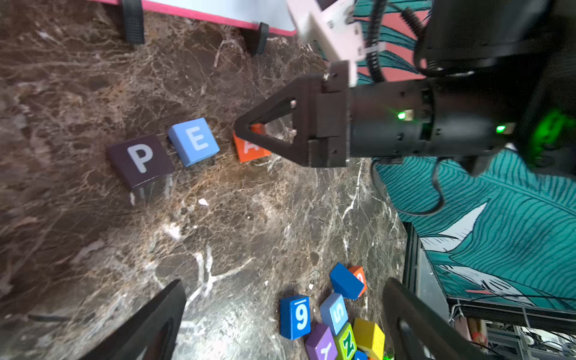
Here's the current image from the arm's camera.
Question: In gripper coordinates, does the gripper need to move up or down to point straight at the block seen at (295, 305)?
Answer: down

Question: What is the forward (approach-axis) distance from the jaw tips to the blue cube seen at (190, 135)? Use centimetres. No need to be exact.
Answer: 10

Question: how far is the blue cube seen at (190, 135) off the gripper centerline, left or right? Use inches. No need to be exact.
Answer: left: 3

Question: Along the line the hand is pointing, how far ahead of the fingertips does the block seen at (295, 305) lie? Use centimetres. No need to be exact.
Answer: 6

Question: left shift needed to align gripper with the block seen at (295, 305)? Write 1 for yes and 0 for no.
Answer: 0

